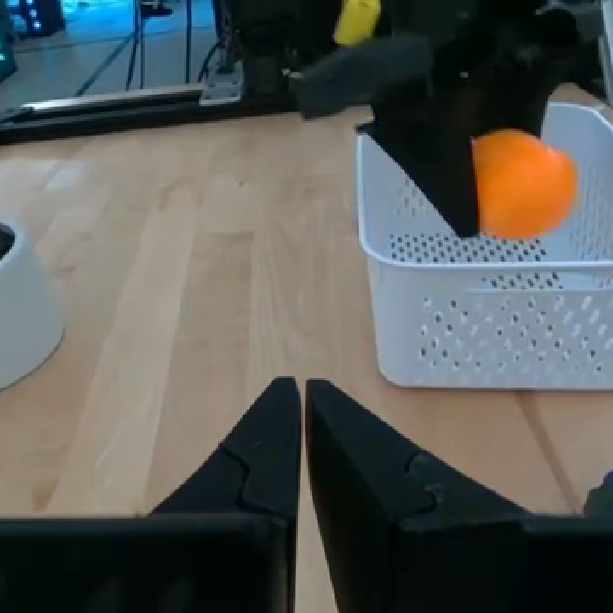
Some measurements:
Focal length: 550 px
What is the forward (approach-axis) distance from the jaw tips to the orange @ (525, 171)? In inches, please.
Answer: The along-axis distance from the fingertips to the orange @ (525, 171) works out to 6.9 inches.
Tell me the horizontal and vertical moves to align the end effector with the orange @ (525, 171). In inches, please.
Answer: The end effector points straight at the orange @ (525, 171) after shifting 4.7 inches to the right and 1.1 inches up.
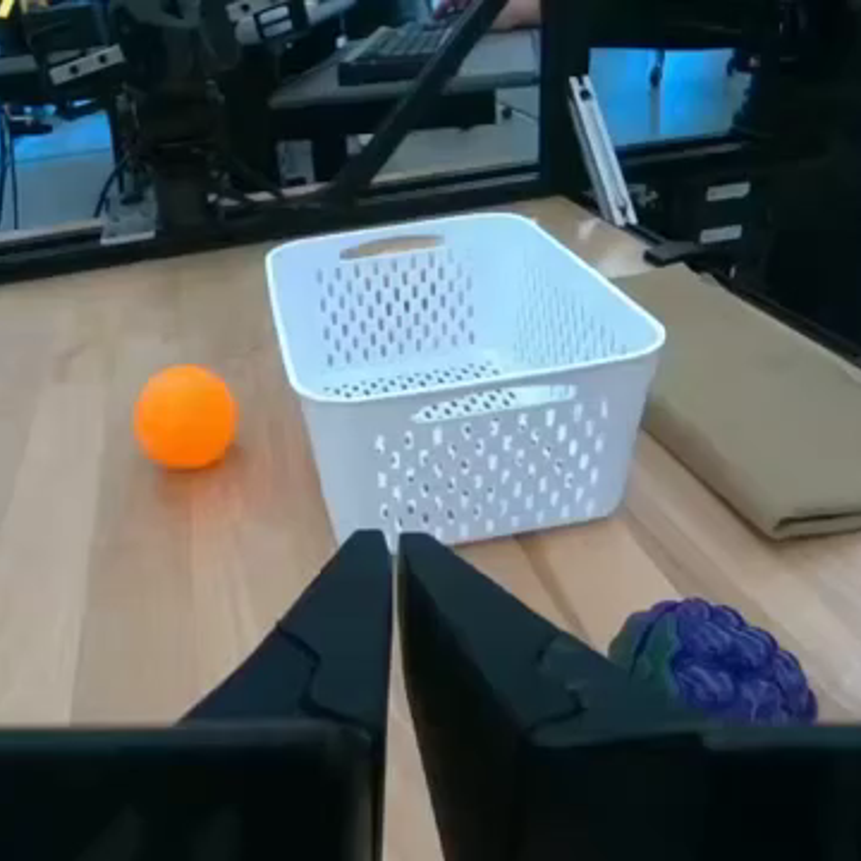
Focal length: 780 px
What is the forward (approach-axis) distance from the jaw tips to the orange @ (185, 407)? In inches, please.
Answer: The along-axis distance from the fingertips to the orange @ (185, 407) works out to 10.8 inches.
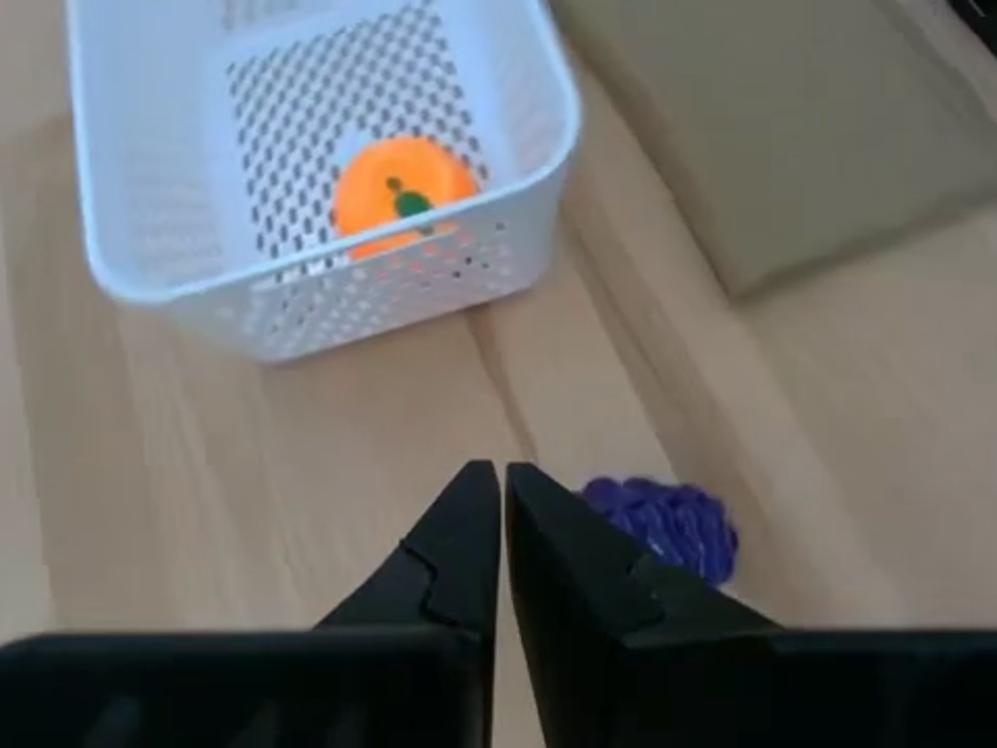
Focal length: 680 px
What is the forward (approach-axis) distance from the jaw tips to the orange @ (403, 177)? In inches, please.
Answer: The along-axis distance from the fingertips to the orange @ (403, 177) works out to 5.6 inches.
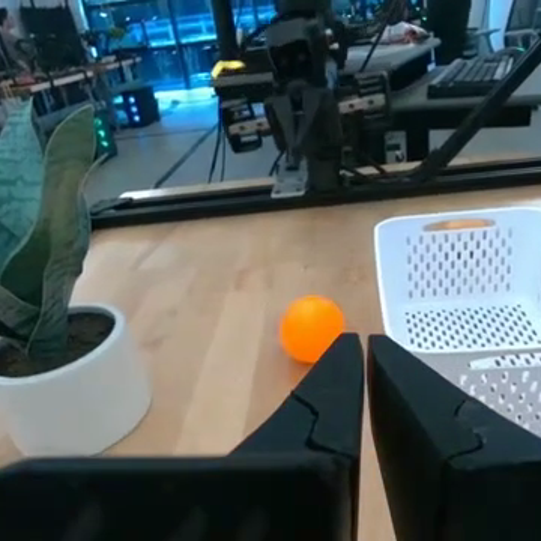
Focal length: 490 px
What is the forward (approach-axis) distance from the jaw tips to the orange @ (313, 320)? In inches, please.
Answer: The along-axis distance from the fingertips to the orange @ (313, 320) works out to 9.8 inches.
